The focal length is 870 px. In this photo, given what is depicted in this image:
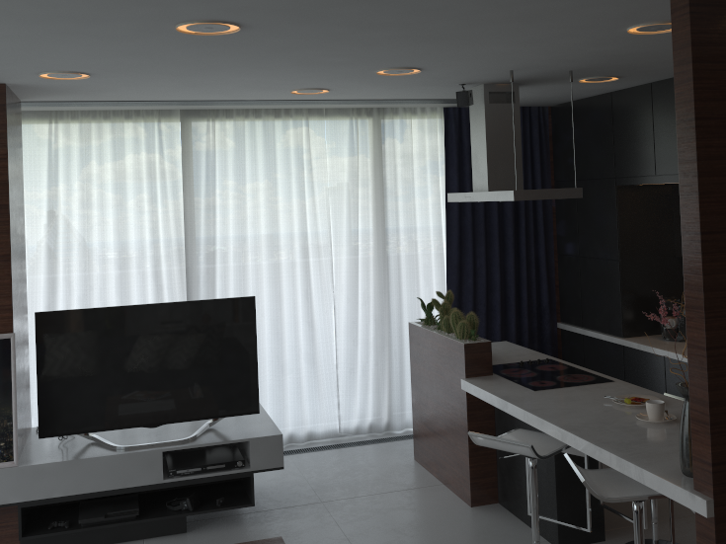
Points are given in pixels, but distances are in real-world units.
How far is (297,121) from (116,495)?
9.49ft

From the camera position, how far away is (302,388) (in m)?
6.81

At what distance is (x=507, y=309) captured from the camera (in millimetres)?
7178

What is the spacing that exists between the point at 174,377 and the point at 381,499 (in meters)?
1.48

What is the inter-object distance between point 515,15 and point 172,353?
293 cm

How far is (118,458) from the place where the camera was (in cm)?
497

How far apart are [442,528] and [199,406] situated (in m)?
1.56

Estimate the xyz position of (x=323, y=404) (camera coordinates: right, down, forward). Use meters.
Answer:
(-0.30, 1.00, 6.85)

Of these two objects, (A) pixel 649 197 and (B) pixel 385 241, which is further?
(B) pixel 385 241

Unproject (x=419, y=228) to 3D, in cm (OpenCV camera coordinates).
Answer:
(45, -35, 701)

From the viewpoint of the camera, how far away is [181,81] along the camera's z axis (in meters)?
4.88

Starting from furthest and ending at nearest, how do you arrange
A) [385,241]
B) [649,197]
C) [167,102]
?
[385,241] → [649,197] → [167,102]

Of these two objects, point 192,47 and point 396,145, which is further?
point 396,145

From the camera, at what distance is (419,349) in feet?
19.8

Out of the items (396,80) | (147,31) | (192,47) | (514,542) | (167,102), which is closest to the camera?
(147,31)

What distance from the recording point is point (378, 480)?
5897 mm

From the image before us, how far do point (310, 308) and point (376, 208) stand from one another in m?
0.93

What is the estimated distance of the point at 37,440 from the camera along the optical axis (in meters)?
5.34

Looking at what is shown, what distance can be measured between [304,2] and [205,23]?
1.61ft

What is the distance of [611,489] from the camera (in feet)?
11.9

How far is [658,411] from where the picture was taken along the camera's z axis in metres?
4.08

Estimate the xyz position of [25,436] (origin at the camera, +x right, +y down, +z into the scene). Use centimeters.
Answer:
(-196, 95, 528)

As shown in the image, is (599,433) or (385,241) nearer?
(599,433)
